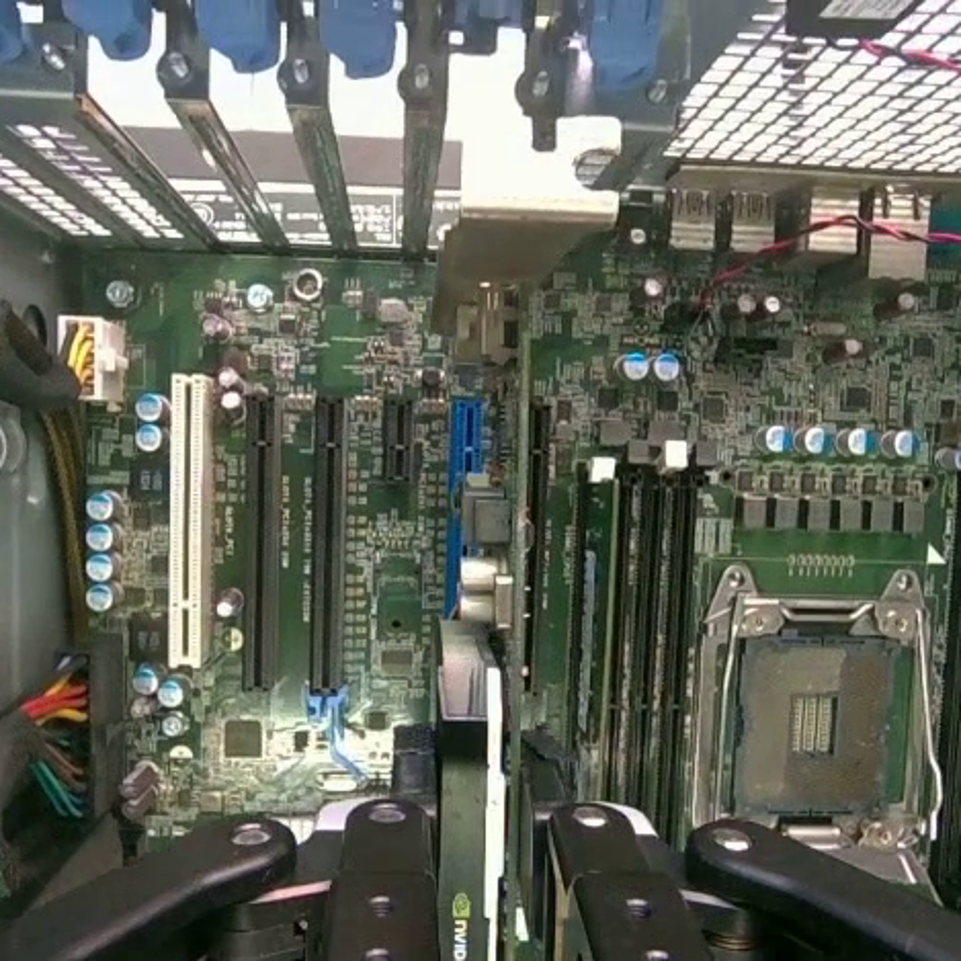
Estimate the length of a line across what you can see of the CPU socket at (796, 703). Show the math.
Actual size ≈ 7.7 cm
Edges: (699, 700), (928, 709)
Size in the image = √((928 - 699)² + (709 - 700)²) = 229 px
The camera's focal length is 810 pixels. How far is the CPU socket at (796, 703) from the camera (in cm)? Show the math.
Distance = focal length × actual size / size in the image = 810 × 7.7 / 229 = 27.2 cm
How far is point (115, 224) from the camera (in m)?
0.215
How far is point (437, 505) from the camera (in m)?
0.250
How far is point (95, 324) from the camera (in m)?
0.221
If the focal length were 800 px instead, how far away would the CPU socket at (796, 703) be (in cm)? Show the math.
Distance = focal length × actual size / size in the image = 800 × 7.7 / 229 = 26.9 cm
